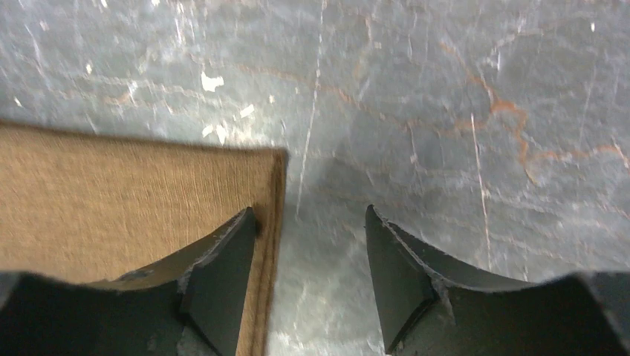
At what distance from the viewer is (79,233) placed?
0.175 m

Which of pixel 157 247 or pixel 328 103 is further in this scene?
pixel 157 247

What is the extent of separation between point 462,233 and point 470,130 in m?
0.048

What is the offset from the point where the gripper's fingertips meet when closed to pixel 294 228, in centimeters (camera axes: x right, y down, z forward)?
(-0.8, 0.8, 1.0)

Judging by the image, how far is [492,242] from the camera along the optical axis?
14.9cm

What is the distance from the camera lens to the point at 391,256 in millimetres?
101

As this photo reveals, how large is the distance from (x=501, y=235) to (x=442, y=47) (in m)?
0.090

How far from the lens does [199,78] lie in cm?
15.4

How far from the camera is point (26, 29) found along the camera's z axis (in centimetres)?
16.0

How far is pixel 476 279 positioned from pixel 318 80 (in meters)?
0.108

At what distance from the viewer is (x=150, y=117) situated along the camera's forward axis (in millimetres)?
160

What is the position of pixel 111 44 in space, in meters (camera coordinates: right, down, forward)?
(-0.099, -0.066, 0.156)

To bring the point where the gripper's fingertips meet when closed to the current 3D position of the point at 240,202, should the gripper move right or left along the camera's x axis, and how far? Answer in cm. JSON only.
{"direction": "left", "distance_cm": 3.5}

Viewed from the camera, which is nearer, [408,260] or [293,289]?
[408,260]

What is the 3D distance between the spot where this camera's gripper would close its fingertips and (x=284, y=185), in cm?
2.0

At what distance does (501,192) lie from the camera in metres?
0.146

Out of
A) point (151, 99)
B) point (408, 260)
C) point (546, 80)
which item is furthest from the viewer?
point (151, 99)

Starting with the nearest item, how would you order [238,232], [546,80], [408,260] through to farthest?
[408,260] → [238,232] → [546,80]

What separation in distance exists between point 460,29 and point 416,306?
119 millimetres

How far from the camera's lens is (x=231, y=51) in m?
0.150

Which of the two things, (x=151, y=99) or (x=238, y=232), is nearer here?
(x=238, y=232)

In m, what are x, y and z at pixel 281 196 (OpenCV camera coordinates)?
(-0.015, 0.008, 0.158)

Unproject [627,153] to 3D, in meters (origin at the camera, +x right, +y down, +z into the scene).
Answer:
(0.135, -0.011, 0.137)

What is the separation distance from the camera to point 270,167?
6.15 inches

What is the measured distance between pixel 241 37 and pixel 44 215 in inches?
5.74

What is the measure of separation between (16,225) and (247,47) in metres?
0.163

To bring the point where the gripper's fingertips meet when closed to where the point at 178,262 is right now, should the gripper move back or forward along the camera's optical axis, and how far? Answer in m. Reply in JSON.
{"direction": "back", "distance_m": 0.064}
